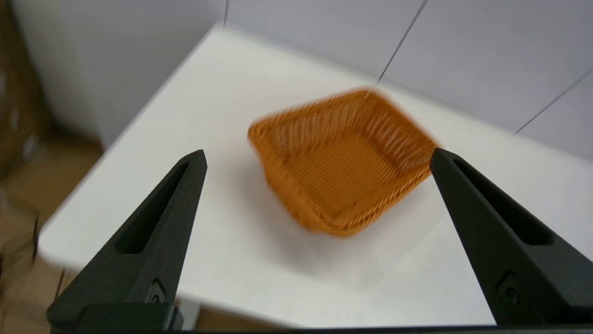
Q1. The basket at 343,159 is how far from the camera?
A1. Roughly 20.8 inches.

